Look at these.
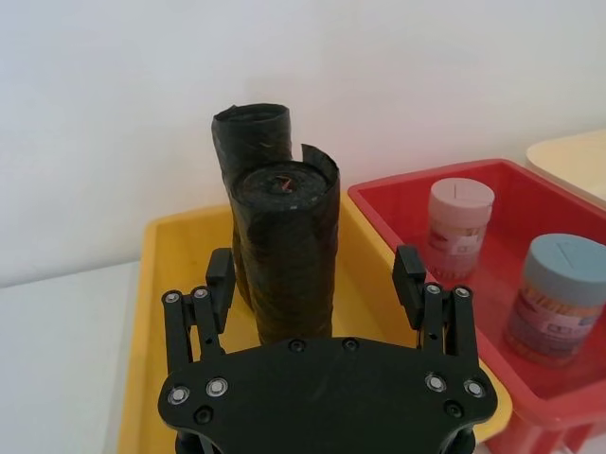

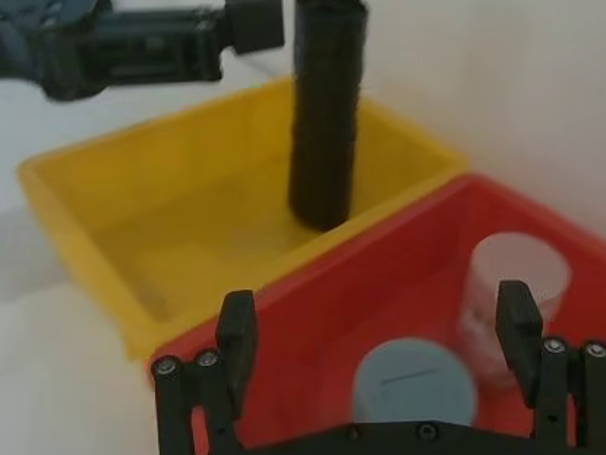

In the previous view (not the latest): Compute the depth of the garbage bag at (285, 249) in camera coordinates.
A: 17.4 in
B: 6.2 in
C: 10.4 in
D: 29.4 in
B: 6.2 in
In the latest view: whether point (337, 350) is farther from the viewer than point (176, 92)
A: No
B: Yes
A: No
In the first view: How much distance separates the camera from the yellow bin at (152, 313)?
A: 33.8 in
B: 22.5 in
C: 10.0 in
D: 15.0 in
C: 10.0 in
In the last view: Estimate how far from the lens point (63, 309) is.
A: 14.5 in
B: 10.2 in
A: 14.5 in
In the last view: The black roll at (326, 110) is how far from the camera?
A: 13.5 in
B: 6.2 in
A: 13.5 in
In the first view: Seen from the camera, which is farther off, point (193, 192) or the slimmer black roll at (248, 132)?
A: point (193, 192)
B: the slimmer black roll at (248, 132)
A: point (193, 192)
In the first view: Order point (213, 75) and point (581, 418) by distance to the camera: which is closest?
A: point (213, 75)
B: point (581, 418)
B: point (581, 418)
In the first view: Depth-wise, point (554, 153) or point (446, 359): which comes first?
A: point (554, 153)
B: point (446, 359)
B: point (446, 359)
